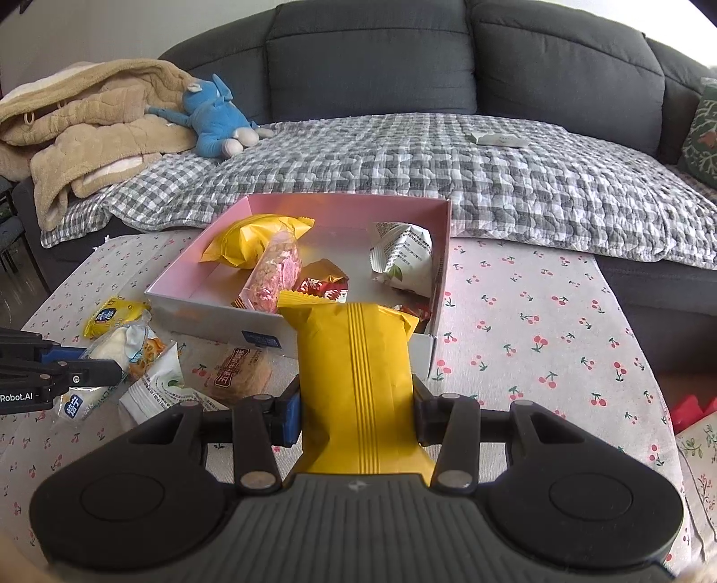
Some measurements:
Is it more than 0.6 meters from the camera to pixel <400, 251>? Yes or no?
No.
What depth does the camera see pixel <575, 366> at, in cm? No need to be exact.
Roughly 21 centimeters.
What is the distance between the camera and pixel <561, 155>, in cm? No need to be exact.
That's 39 centimeters.
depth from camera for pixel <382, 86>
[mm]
Roughly 706 millimeters from the viewpoint.
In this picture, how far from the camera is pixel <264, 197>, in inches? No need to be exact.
It's about 15 inches away.
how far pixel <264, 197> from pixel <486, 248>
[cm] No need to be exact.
That's roughly 27 centimeters.
